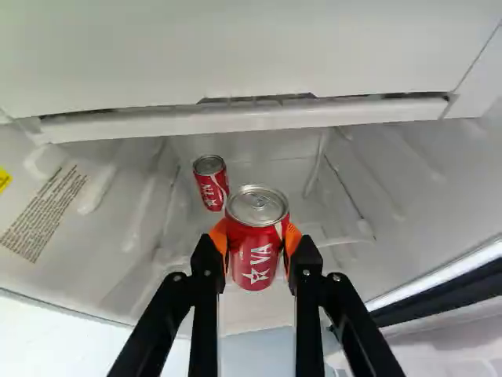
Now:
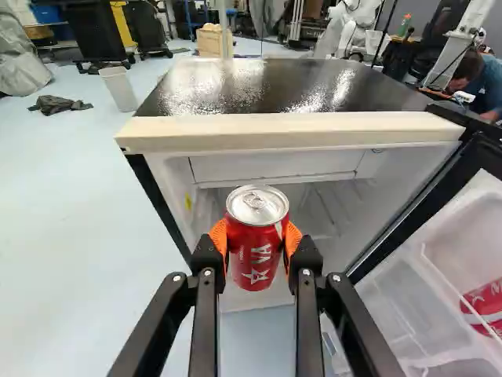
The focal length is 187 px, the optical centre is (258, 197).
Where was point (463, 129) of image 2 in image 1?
out of view
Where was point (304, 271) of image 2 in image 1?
on the gripper
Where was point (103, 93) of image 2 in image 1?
hidden
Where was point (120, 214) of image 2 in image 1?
hidden
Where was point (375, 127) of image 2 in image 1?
out of view
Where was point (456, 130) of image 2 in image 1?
out of view
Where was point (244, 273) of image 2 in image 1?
moved
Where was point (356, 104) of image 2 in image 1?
out of view
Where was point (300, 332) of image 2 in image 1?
on the gripper
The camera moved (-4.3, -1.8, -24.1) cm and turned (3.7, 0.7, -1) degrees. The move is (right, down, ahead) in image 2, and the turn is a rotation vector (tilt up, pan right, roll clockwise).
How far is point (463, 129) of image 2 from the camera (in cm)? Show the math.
In image 1: out of view, so can't triangulate
Estimated depth ≈ 24.2 cm
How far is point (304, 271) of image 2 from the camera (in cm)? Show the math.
In image 1: it moves with the camera, so can't triangulate
Estimated depth ≈ 12.8 cm
